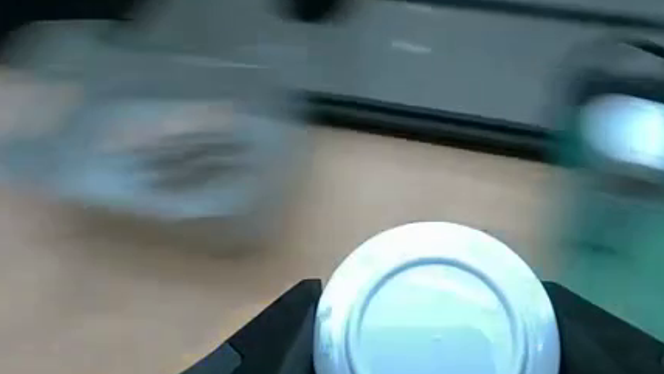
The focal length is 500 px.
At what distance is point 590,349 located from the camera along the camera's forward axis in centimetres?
7.0

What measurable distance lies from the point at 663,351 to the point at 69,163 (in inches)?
17.18

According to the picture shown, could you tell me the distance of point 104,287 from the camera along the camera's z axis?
38.6cm

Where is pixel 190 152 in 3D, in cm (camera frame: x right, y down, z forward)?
(-10.1, -2.4, 37.9)

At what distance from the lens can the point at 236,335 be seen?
7.6cm

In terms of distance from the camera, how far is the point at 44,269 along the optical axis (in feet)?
1.32

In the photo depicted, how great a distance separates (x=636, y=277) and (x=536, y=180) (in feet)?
0.32

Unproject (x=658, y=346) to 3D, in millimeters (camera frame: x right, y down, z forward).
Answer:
(47, 23, 67)

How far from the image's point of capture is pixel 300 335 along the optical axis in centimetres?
7.9

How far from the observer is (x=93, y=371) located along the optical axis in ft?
1.16

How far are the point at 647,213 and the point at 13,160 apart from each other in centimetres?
41.5

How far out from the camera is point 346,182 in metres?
0.40

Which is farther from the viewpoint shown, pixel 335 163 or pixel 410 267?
pixel 335 163

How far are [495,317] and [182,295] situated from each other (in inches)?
12.67

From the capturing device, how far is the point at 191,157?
1.247ft

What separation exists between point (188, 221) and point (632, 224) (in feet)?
0.86

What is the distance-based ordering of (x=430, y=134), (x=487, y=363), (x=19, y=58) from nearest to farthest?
(x=487, y=363) < (x=430, y=134) < (x=19, y=58)

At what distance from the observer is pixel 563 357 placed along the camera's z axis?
0.08 m

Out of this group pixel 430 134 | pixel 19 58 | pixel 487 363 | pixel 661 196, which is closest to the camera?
pixel 487 363

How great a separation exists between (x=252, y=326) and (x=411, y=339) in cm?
2.7

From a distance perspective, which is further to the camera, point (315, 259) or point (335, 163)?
point (335, 163)

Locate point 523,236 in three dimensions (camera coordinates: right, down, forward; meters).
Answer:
(0.138, 0.035, 0.348)

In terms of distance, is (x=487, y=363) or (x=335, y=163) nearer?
(x=487, y=363)
